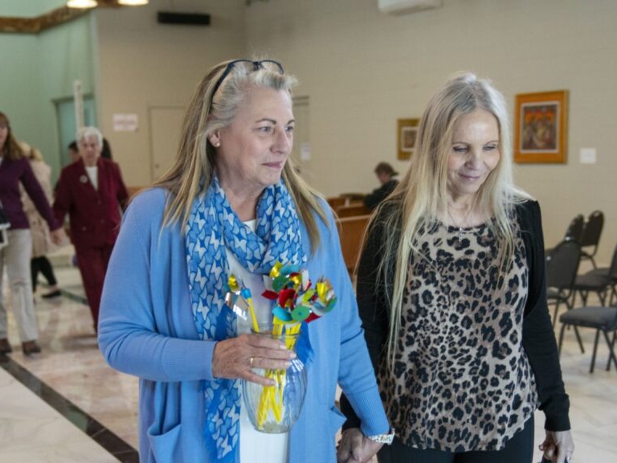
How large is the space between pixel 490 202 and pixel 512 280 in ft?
0.67

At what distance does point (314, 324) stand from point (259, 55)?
22.9 inches

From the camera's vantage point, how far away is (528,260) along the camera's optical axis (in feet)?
6.51

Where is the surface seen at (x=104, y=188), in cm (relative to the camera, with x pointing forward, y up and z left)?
(611, 32, 150)

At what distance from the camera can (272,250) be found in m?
1.62

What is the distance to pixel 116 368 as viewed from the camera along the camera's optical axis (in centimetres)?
165

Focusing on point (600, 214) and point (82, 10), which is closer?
point (600, 214)

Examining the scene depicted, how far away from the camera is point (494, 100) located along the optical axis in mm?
1924

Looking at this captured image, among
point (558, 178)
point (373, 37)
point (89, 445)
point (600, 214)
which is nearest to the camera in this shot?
point (89, 445)

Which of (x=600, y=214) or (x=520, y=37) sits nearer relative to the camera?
(x=600, y=214)

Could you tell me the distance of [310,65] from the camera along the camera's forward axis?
1350 cm

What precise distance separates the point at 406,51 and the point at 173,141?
15.4 ft

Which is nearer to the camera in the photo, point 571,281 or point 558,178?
point 571,281

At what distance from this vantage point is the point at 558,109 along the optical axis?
9.10 meters

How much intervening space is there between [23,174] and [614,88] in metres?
5.91

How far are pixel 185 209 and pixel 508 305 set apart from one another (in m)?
0.81

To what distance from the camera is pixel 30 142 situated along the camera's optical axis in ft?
52.3

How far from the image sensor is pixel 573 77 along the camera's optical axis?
29.3 feet

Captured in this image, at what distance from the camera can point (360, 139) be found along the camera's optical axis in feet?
41.1

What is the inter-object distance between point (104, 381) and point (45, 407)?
1.85ft

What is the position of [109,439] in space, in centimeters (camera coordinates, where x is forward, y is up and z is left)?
(432, -108, 103)

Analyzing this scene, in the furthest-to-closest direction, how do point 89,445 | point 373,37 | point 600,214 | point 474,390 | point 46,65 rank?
point 46,65
point 373,37
point 600,214
point 89,445
point 474,390

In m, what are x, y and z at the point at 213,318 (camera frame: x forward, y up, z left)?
(1.60, -0.17, 0.18)
